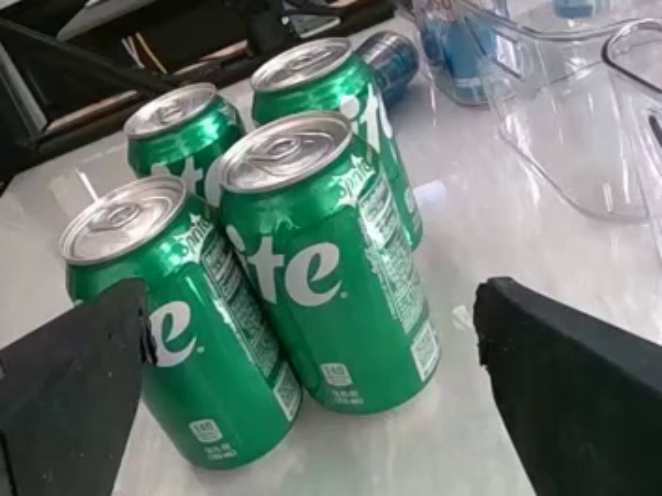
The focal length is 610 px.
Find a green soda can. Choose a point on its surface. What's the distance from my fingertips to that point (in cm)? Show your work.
Where the fingertips would meet: pixel (315, 302), depth ≈ 10.9 cm
Green soda can: pixel (221, 384), depth ≈ 23.5 cm
Ahead = object depth − fingertip depth = 23.5 − 10.9 = 12.6 cm
Right of the fingertips ≈ -2.4 cm
Down from the fingertips ≈ 5.3 cm
Straight-line distance = √(ahead² + right² + down²) = √(12.6² + (-2.4)² + 5.3²) = 13.9 cm
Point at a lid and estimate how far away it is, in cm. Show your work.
Location: (126, 218)
Edge pixels: (63, 257), (182, 182)
Span in the image = √((182 − 63)² + (257 − 182)²) = 141 px
Physical span ≈ 5.2 cm
Distance from the camera = focal length × physical span / span in the image = 610 × 5.2 / 141 = 22.5 cm
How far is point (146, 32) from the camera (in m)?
1.41
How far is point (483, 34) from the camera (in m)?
0.41
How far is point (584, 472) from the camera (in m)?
0.08
